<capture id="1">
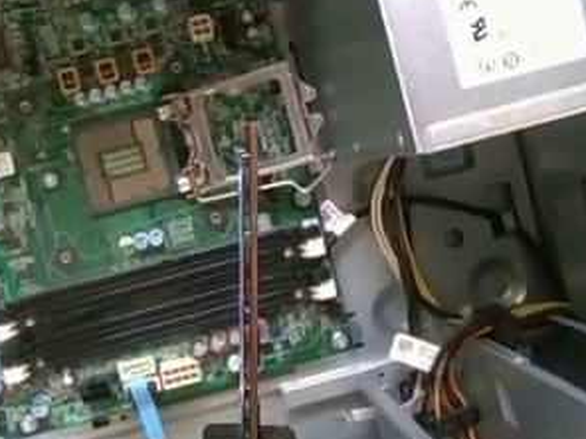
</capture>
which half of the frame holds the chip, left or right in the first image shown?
left
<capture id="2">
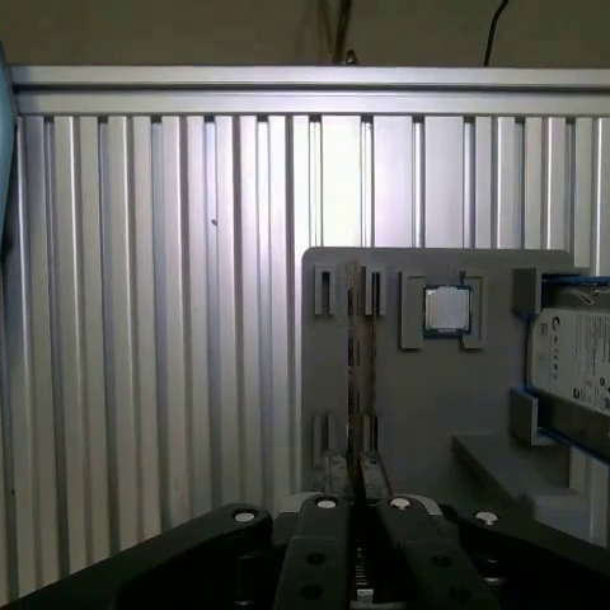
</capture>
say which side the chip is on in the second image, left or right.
right
